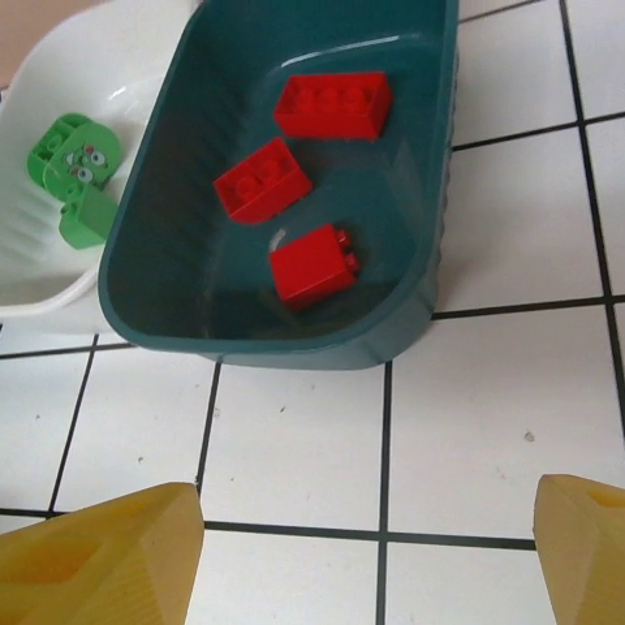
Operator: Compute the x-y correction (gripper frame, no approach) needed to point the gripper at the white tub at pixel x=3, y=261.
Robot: Left 24.9 cm; down 5.1 cm.
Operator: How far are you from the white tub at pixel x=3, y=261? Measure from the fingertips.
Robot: 36.9 cm.
